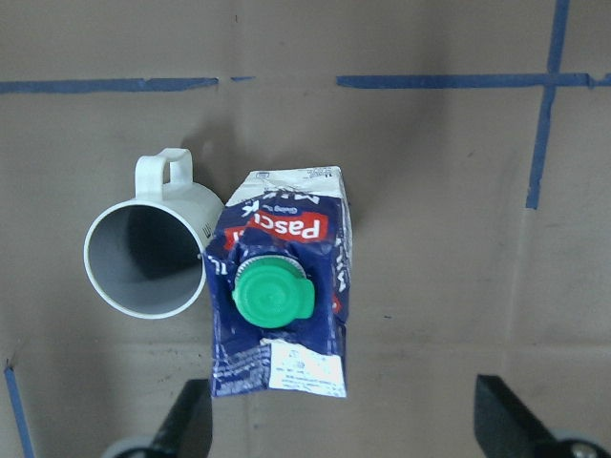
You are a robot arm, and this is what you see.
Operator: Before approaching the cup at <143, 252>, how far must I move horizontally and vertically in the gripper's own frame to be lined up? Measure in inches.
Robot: left: 5.7 inches / up: 0.8 inches
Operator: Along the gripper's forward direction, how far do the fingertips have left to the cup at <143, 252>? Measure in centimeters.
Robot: 19.9 centimeters
